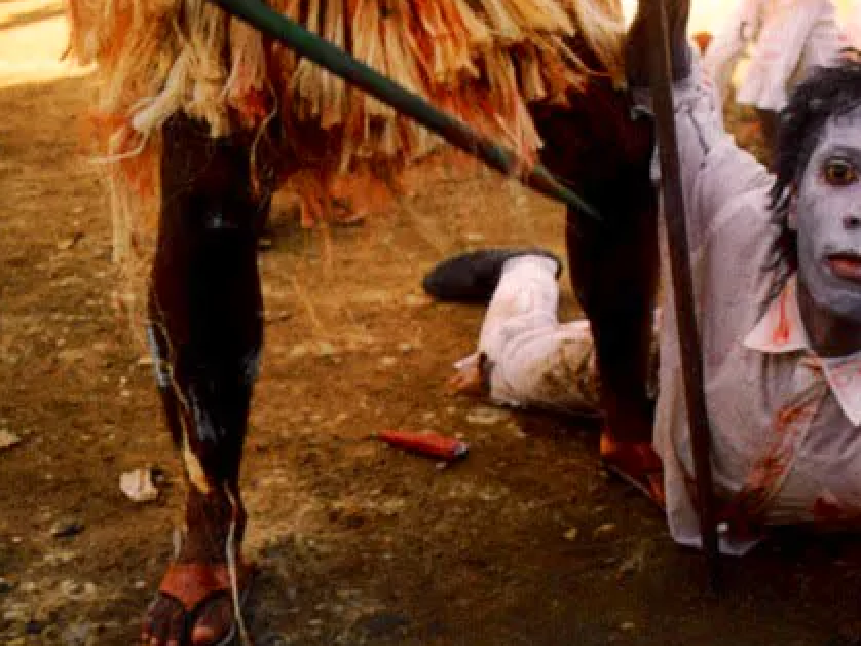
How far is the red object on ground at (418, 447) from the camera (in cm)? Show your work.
Opposite edges: (381, 431), (466, 455)
Actual span ~ 21.9 cm
Span in the image = sqrt((466 - 381)**2 + (455 - 431)**2) = 88 px
Focal length ~ 1160 px
Distance from the camera = focal length * actual span / span in the image = 1160 * 21.9 / 88 = 288.7 cm
